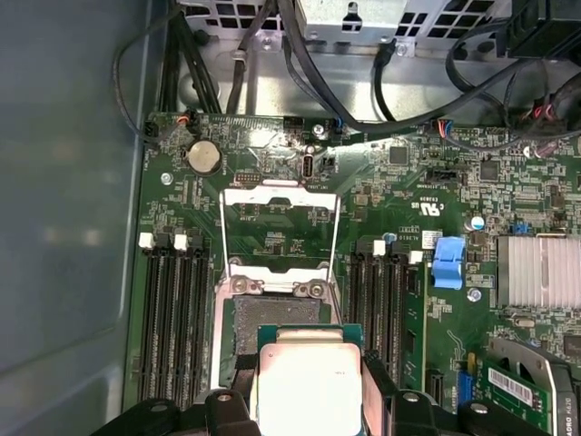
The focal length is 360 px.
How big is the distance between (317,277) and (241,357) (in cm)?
8.0

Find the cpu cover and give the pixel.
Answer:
[280,194]

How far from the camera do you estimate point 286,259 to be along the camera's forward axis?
0.223 m

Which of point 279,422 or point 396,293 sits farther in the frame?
point 396,293

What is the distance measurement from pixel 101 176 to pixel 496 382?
0.228 meters

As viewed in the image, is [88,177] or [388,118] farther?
[388,118]

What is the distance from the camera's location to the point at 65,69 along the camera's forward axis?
149 millimetres

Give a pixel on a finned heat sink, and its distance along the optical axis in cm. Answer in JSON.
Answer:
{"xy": [540, 271], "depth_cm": 20.9}

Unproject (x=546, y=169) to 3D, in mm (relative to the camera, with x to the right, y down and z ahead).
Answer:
(164, -33, 228)

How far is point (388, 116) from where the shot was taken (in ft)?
0.773

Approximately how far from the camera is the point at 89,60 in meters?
0.167

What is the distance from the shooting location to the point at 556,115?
227mm

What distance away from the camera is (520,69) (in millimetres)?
226

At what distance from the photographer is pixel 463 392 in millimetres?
209

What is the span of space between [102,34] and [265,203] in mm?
123

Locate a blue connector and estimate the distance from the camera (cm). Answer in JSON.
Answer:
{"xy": [449, 263], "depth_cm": 21.8}

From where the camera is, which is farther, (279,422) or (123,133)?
(123,133)

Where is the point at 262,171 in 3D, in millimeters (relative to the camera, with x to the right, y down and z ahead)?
(-16, -32, 228)

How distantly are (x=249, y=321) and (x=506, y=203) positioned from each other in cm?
17.6

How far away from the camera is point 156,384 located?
0.214m
